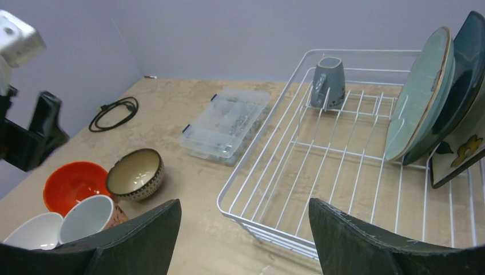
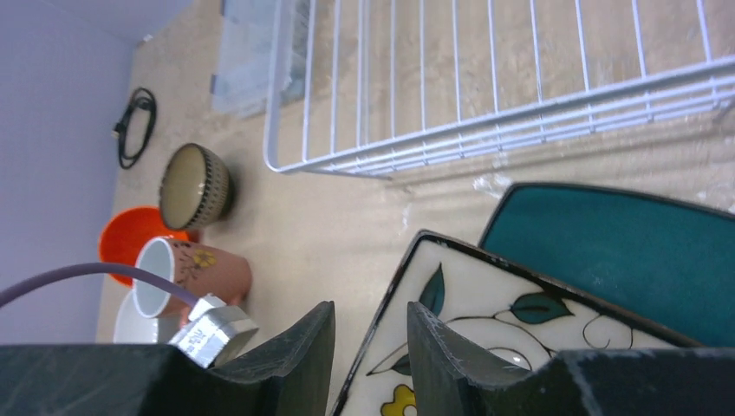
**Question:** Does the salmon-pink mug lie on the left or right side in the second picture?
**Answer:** Left.

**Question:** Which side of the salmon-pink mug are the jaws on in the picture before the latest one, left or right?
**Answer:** Right.

